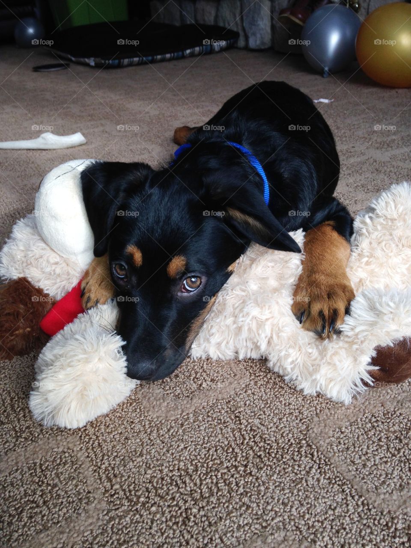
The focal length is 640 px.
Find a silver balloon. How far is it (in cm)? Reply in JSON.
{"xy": [330, 38], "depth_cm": 214.8}
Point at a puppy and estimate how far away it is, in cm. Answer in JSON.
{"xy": [217, 223], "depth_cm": 87.2}
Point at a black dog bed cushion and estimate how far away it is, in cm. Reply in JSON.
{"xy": [138, 42], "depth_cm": 300.2}
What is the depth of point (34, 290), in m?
0.90
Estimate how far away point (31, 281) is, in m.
0.92
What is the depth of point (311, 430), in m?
0.77
